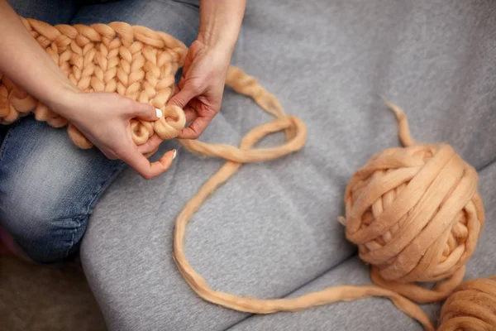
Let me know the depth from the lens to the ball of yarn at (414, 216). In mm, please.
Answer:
844 millimetres
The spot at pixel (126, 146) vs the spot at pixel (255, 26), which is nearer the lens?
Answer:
the spot at pixel (126, 146)
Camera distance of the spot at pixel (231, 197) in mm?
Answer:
944 millimetres
